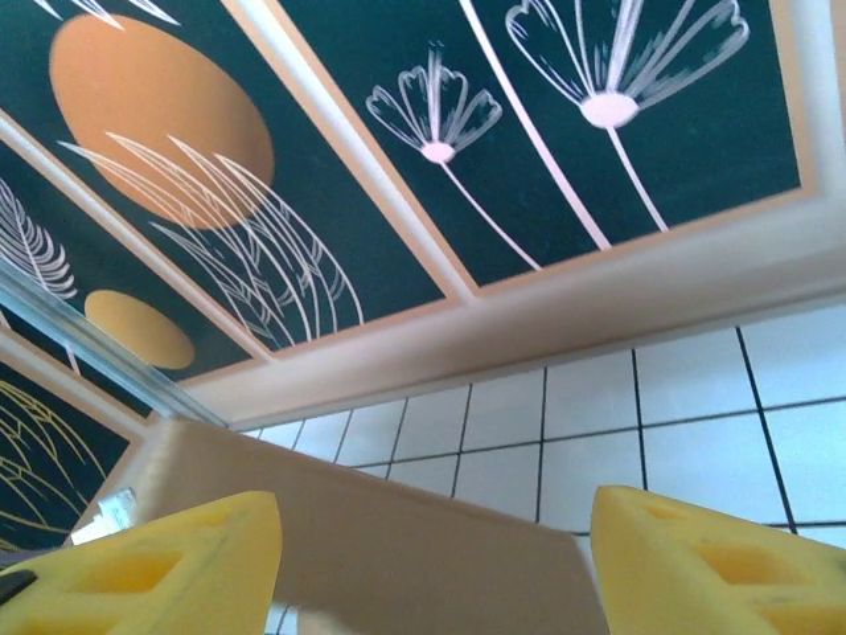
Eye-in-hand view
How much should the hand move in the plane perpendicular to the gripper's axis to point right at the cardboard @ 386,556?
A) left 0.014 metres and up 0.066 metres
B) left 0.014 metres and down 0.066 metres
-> B
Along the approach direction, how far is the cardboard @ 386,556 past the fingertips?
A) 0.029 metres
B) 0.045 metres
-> B
